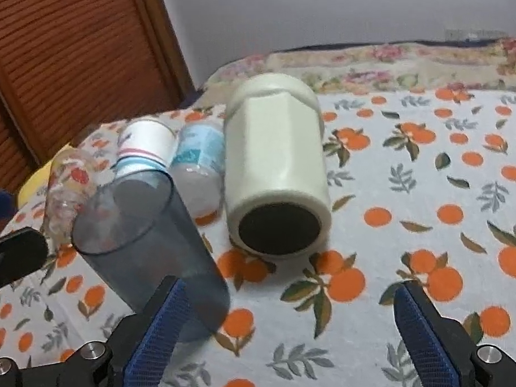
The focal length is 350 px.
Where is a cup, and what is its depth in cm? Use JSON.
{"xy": [153, 244], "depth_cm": 15.9}
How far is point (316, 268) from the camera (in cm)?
24.0
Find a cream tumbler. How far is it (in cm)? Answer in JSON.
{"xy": [276, 177], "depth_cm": 21.3}
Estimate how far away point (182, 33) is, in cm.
229.2
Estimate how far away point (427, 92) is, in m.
0.397
